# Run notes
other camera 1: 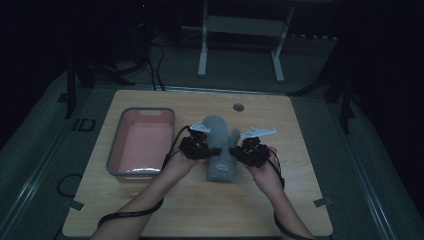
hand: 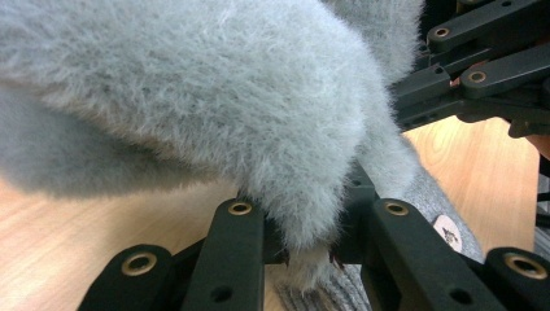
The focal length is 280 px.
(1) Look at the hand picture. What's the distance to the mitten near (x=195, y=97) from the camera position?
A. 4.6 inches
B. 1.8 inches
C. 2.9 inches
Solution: C.
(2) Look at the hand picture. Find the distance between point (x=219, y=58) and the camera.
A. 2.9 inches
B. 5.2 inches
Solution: A.
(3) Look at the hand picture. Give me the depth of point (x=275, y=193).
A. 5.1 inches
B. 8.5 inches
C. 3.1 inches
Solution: C.
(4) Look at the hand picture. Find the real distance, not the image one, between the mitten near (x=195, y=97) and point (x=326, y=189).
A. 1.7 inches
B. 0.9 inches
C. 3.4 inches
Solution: A.
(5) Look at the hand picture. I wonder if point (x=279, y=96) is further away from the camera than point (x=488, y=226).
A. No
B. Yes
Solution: A.
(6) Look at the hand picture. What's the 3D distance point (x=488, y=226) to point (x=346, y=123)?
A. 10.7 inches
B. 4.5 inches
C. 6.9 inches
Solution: A.
